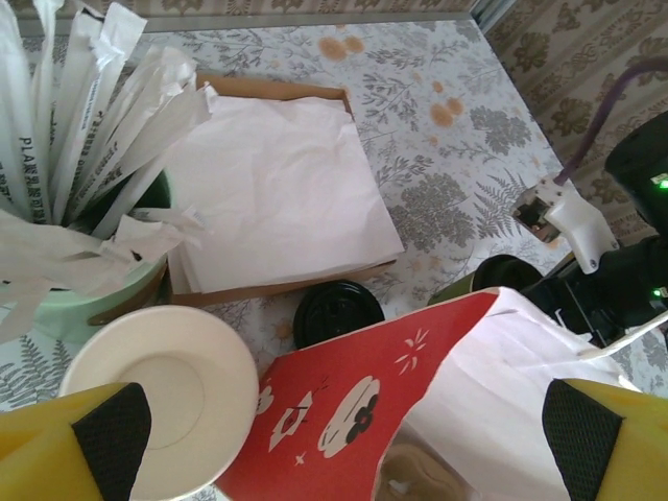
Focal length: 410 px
How far away does the loose black lid at 336,311 sit from the point where this was shot in cm?
=> 38.3cm
the depth at the spot at pixel 134,410 in cm?
=> 8.9cm
Does the gap between the lens and the spot at pixel 265,37 exceed 80cm? (yes/no)
=> No
distance camera the spot at pixel 26,372
I need it in cm.
=> 29.5cm
